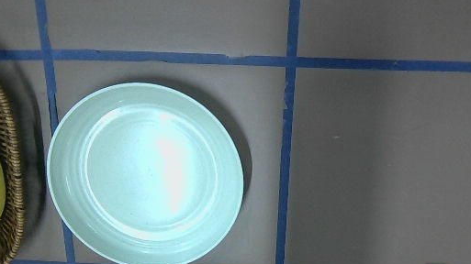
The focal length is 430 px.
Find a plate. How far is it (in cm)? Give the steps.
Position in the image: (146, 173)
Edges: (48, 175), (241, 175)
Span in the image = 241 − 48 = 193 px
True span ≈ 19.3 cm
Depth = focal length × true span / span in the image = 430 × 19.3 / 193 = 43.0 cm
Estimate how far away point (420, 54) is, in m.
0.41
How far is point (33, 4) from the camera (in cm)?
40.2
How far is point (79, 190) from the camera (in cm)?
44.5
